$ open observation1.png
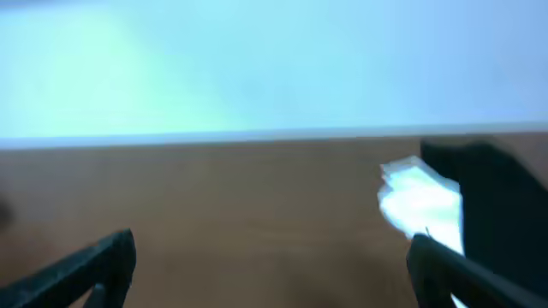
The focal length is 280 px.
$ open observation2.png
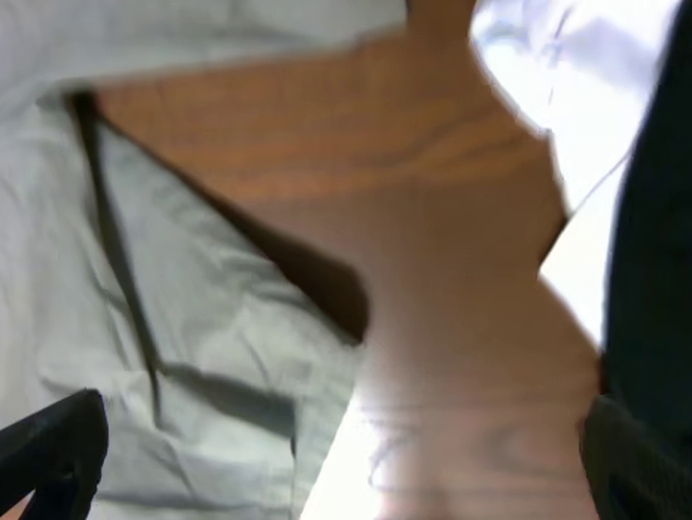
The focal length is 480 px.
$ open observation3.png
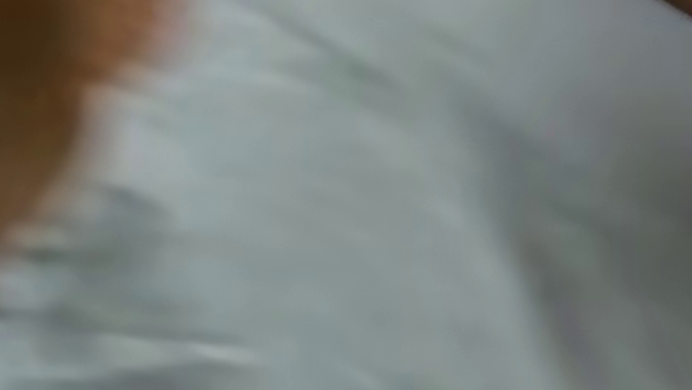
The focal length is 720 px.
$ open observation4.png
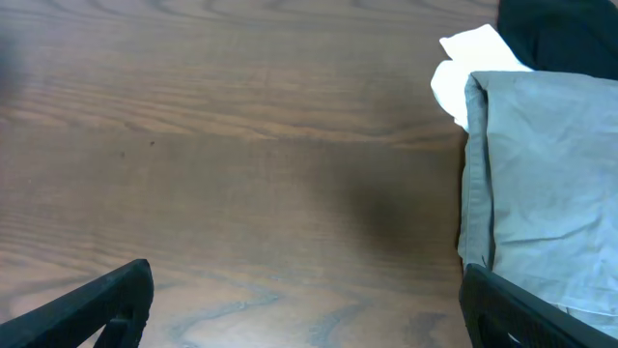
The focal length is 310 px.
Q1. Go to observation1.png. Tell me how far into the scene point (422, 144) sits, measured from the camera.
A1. 60.8 cm

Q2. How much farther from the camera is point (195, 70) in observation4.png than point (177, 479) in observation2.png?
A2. 7.5 cm

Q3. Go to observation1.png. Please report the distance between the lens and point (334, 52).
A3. 58.4 cm

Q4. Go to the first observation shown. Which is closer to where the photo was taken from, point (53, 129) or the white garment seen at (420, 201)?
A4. the white garment seen at (420, 201)

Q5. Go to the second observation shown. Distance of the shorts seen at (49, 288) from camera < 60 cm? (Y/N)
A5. Y

